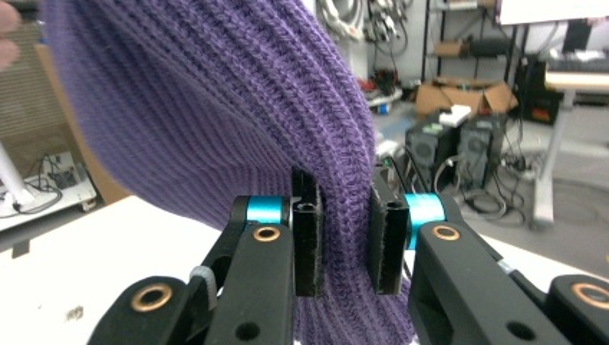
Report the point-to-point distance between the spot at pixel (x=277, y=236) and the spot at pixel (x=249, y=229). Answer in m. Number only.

0.007

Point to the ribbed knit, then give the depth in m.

(x=237, y=108), 0.085m

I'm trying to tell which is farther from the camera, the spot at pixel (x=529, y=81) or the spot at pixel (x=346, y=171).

spot at pixel (x=529, y=81)

